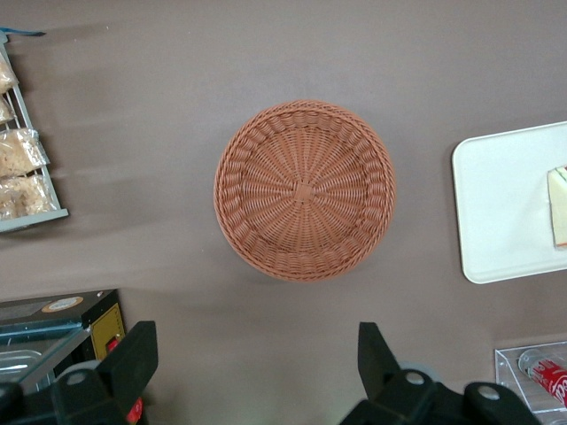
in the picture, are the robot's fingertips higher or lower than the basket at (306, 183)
lower

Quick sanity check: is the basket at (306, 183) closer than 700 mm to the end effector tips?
yes

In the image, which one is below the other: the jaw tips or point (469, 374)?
point (469, 374)

